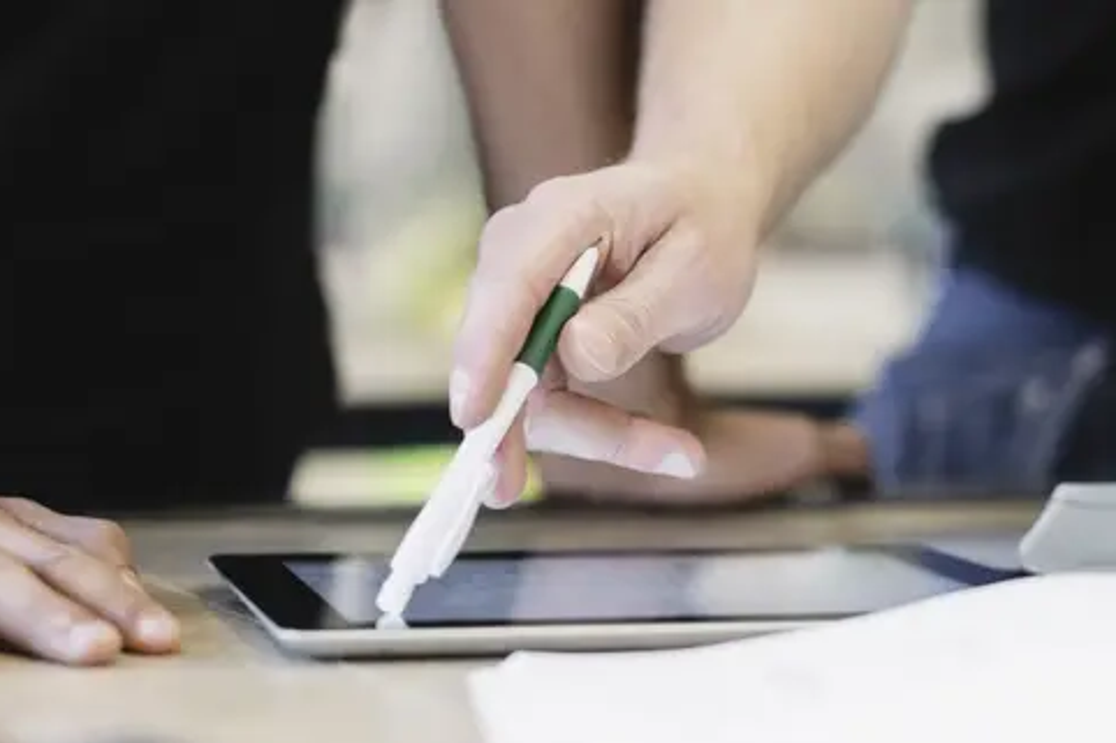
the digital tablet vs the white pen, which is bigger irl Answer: The digital tablet.
